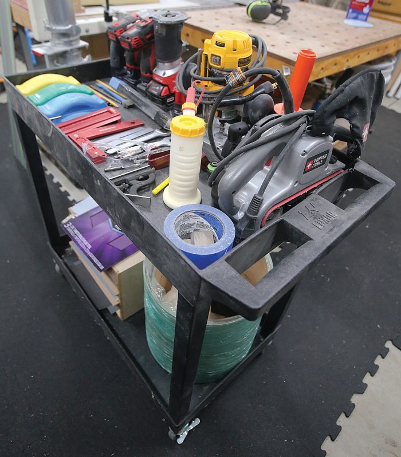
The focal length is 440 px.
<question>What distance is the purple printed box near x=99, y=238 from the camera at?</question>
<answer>132.6 centimeters</answer>
